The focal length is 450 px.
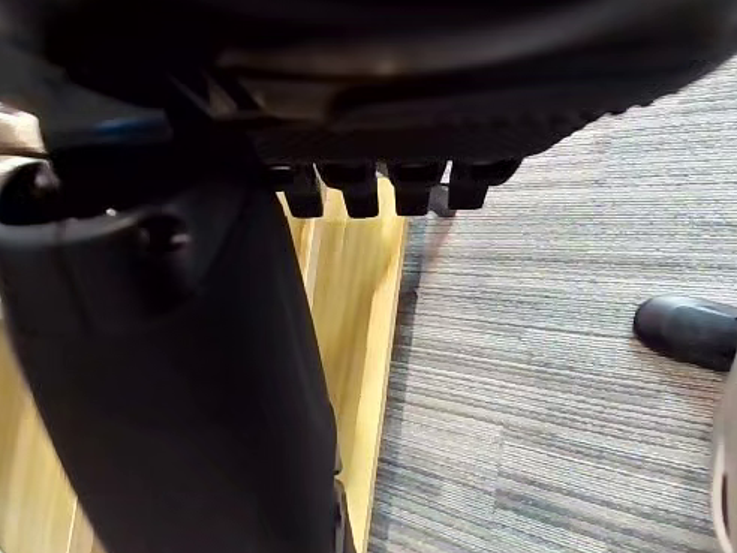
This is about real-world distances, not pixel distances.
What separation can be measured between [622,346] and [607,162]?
224 millimetres

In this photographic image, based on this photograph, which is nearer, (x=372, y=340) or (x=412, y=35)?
(x=412, y=35)

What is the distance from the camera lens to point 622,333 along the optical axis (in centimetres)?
52.3

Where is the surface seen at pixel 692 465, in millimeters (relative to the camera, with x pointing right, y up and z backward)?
(343, -200, -473)

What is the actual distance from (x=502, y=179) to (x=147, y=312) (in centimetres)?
9.0

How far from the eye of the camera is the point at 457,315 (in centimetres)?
62.4

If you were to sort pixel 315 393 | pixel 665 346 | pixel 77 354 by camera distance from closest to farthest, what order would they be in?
pixel 77 354 → pixel 315 393 → pixel 665 346

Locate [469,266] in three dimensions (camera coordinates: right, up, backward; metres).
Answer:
(0.141, 0.014, -0.625)

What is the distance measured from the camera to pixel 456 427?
60.3 cm

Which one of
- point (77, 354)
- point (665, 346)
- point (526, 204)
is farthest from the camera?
point (526, 204)

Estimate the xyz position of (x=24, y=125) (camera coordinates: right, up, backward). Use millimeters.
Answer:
(-186, 82, -242)

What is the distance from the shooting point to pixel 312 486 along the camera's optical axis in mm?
60

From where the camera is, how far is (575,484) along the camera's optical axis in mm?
524

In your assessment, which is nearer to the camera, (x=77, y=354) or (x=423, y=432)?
(x=77, y=354)

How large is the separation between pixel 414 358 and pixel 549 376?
7.13 inches

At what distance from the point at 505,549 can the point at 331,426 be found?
59.8 cm

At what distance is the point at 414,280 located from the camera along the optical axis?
664 mm

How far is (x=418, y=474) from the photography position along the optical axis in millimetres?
619

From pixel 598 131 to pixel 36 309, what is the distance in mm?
643

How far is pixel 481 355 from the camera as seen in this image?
1.964 ft

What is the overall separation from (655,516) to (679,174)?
0.380 m

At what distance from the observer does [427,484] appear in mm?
611

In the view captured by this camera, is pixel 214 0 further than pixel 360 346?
No
